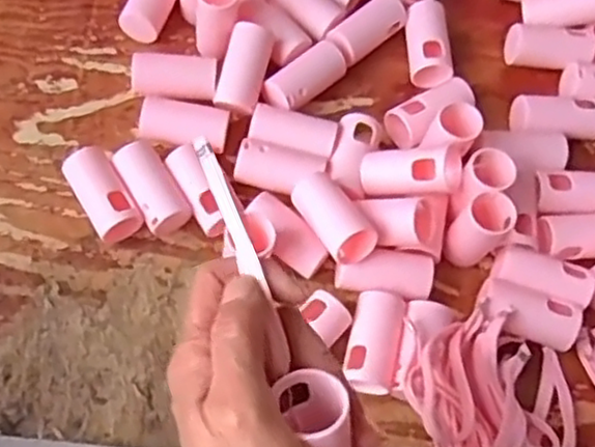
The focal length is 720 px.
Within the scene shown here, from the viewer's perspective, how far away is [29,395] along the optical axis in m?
0.440

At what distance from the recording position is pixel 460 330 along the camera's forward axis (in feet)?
1.515

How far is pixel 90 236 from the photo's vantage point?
48.8 cm

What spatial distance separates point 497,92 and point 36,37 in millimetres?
366

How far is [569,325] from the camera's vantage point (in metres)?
0.473

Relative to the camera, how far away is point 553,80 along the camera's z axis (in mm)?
586

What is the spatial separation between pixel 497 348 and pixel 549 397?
1.80 inches

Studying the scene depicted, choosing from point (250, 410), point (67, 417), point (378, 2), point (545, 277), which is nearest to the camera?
point (250, 410)

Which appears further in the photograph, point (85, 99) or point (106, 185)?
point (85, 99)

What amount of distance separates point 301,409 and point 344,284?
0.631 ft

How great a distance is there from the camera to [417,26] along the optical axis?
57.0 centimetres

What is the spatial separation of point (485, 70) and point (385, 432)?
0.305 metres

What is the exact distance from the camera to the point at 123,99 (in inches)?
21.07

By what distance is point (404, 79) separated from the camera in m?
0.577

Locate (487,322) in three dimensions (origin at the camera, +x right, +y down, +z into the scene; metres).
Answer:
(0.122, 0.064, 0.469)

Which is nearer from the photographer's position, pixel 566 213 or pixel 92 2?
pixel 566 213

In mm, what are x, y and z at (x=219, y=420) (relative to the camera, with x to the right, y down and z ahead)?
(-28, 70, 251)

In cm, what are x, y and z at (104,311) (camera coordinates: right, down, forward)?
(-12.9, 5.9, 46.8)

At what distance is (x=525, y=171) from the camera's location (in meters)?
0.524

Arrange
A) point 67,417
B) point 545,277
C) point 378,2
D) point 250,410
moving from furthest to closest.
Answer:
point 378,2 → point 545,277 → point 67,417 → point 250,410

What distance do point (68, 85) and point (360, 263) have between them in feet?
0.850

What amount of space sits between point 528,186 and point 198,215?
23.5 centimetres

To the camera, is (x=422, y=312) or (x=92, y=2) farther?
(x=92, y=2)
